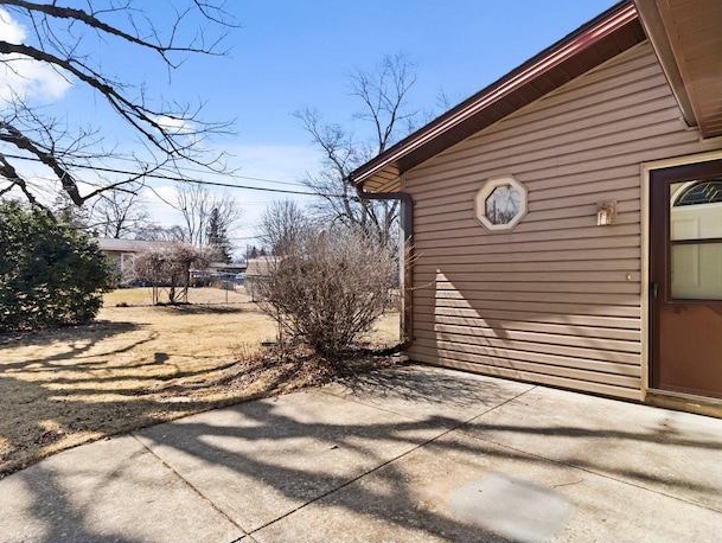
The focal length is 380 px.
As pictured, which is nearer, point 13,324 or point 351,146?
point 13,324

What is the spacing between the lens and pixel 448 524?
6.16 feet

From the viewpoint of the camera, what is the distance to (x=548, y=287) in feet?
14.0

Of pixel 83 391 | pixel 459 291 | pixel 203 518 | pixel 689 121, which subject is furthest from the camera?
pixel 459 291

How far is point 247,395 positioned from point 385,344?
2482 mm

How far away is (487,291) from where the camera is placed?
476cm

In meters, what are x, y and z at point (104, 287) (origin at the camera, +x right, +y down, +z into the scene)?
(-6.23, 0.39, 9.34)

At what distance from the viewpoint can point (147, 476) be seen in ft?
7.66

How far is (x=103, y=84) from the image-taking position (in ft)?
18.5

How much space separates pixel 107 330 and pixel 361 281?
6485 millimetres

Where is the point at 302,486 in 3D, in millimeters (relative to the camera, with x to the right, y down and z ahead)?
(-335, 1244, 2215)

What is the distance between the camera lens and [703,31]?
2.05 m

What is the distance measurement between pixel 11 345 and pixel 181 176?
13.4 ft

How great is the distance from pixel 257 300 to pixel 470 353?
287 cm

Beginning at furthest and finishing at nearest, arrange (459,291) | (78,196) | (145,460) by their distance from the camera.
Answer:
(78,196) > (459,291) > (145,460)

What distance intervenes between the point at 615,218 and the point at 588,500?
2799 mm

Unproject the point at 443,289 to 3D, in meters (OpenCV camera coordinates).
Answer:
(1.13, 0.25, 5.22)

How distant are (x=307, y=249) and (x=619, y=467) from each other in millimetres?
3588

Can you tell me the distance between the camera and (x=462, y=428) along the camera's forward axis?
3.09 m

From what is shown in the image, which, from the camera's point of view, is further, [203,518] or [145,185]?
[145,185]

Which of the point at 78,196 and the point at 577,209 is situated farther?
the point at 78,196

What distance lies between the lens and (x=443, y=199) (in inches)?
206

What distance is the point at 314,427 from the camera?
3117mm
